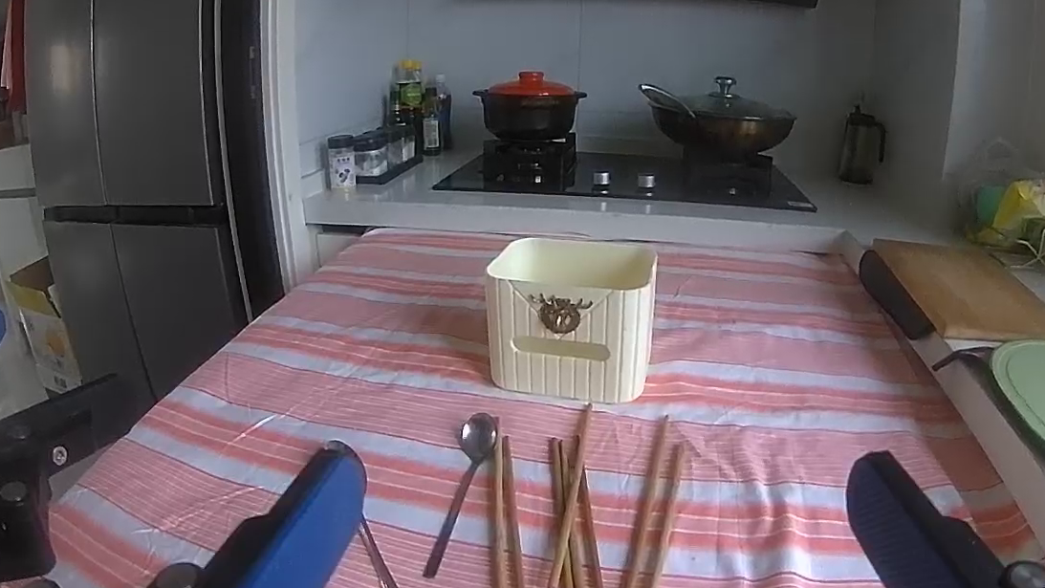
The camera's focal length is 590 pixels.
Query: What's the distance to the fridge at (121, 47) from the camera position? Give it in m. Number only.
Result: 0.889
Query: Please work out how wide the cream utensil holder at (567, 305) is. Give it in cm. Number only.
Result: 15.8
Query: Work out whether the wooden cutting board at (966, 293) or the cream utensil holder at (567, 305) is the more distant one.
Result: wooden cutting board
